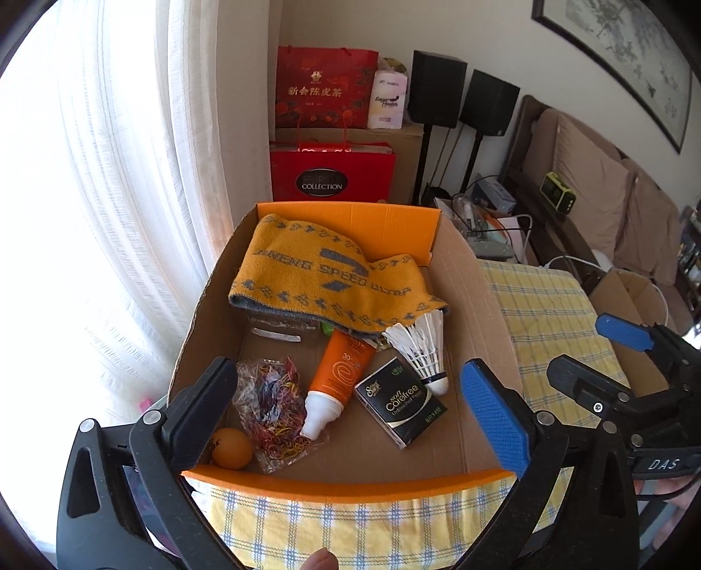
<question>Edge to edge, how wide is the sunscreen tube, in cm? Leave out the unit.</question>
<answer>3.8</answer>
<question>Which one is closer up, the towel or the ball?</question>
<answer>ball</answer>
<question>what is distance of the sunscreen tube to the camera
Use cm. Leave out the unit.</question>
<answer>22.8</answer>
